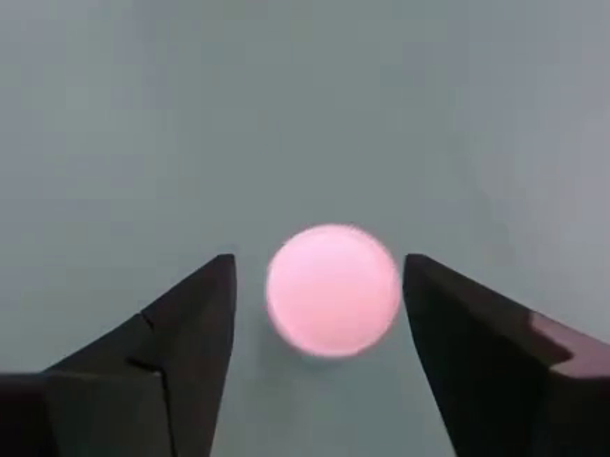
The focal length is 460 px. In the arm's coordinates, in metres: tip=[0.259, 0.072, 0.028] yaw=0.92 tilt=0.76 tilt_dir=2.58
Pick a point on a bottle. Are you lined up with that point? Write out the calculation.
Bottle: at (331, 290)
Going straight down, the gripper lands at: (331, 280)
Offset right in the image ≈ 0.000 m
Offset up in the image ≈ -0.006 m
Image right, in the arm's axes = (cos(yaw), sin(yaw)) = (cos(0.92), sin(0.92)) = (0.606, 0.796)
Image up, in the arm's axes = (-sin(yaw), cos(yaw)) = (-0.796, 0.606)
Move = offset right × image right + offset up × image up = 0.000 × (0.606, 0.796) + (-0.006) × (-0.796, 0.606) = (0.005, -0.004) m
Target = tip + move = (0.259, 0.072) + (0.005, -0.004) = (0.264, 0.068) m
Distance to move = √(0.005² + (-0.004)²) = 0.006 m
Lined up (within 0.02 m)? 0.006 < 0.02, so yes
